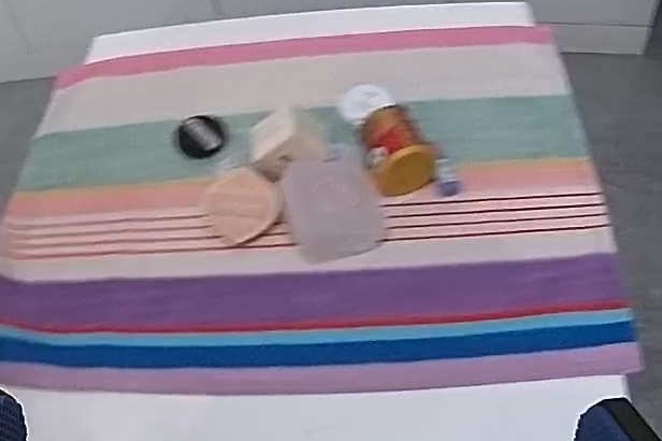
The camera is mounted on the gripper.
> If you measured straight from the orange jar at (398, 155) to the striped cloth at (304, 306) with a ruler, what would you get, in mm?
153 mm.
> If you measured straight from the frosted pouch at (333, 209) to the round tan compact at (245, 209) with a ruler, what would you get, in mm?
83 mm.
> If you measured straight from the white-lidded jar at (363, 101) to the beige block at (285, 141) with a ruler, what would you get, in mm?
117 mm.
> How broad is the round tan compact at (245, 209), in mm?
73 mm.
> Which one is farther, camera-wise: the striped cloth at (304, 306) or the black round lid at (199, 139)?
The black round lid.
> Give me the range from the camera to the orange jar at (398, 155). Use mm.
571 mm.
